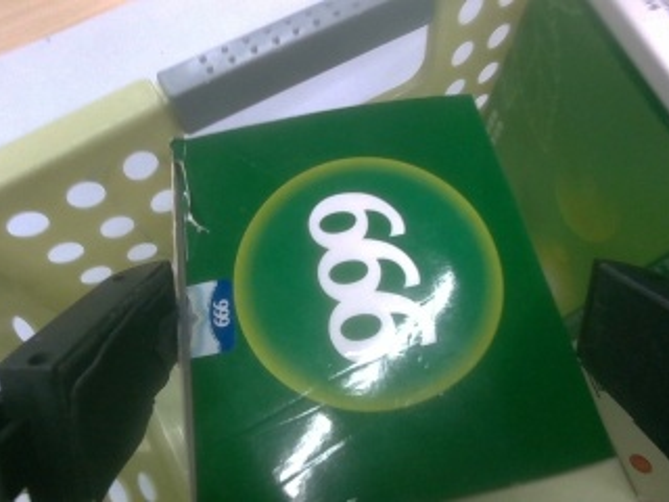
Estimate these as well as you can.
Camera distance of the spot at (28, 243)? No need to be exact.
Somewhere near 11 centimetres.
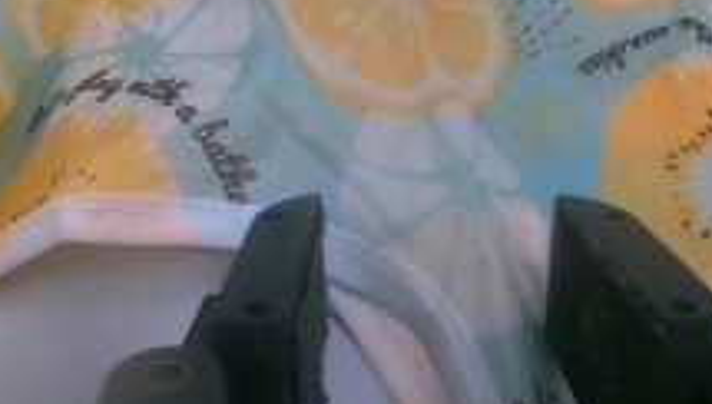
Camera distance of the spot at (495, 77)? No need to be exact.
Somewhere near 14 centimetres.
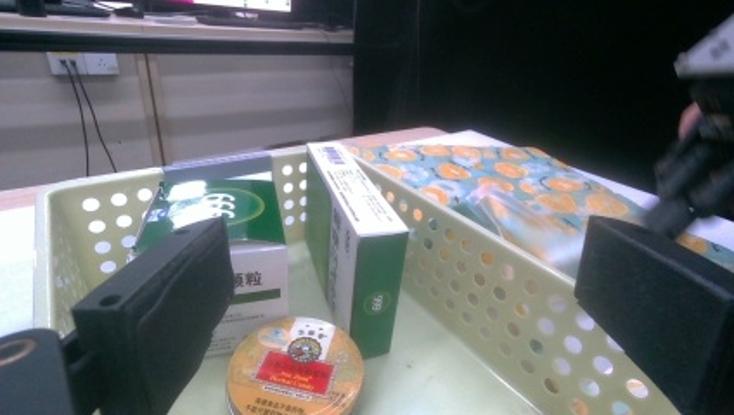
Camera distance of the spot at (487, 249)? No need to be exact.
Somewhere near 22 centimetres.
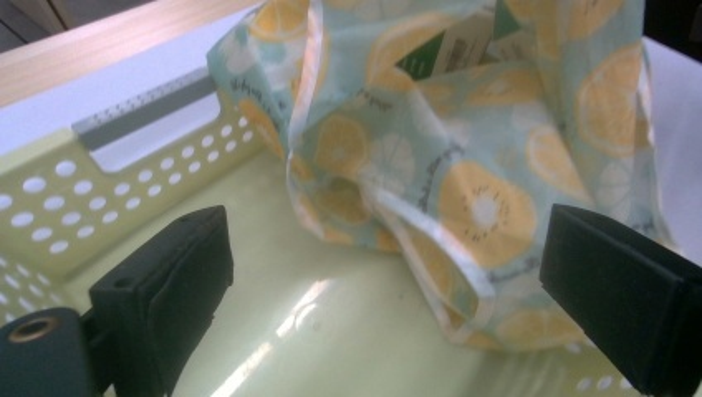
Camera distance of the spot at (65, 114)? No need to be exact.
Somewhere near 29 centimetres.
